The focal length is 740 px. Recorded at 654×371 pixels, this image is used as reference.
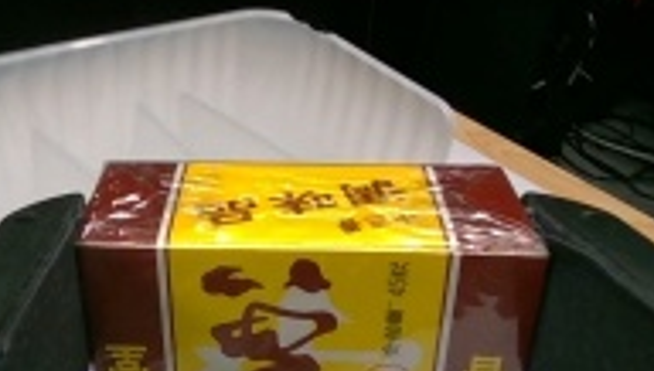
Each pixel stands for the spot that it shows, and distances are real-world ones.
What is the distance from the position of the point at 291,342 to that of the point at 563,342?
0.105 ft

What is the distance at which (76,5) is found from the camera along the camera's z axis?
3.537ft

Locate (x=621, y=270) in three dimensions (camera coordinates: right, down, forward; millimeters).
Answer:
(31, 9, 82)

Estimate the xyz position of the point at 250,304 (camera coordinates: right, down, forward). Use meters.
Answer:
(-0.010, 0.015, 0.090)

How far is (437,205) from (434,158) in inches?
8.89

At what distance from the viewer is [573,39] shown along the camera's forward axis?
5.538ft

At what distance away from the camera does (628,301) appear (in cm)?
7.8

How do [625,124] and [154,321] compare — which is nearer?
[154,321]

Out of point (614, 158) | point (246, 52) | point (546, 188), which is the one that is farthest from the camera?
point (614, 158)

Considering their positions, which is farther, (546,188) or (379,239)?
(546,188)

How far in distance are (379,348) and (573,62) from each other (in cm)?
174.1

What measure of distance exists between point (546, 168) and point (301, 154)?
0.612 feet

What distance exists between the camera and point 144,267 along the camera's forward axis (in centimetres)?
8.7

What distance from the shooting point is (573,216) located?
9.7 centimetres

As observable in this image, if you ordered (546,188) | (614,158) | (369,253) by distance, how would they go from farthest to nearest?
(614,158), (546,188), (369,253)

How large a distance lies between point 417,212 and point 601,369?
0.03m

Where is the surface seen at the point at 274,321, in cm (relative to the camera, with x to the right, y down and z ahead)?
(-0.7, 1.7, 9.1)

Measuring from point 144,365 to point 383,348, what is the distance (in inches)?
1.20

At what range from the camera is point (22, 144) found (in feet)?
1.04

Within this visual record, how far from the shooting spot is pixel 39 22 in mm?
1054

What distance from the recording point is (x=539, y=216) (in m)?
0.10

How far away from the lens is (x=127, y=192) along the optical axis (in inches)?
3.85

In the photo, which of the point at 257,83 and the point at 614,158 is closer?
the point at 257,83
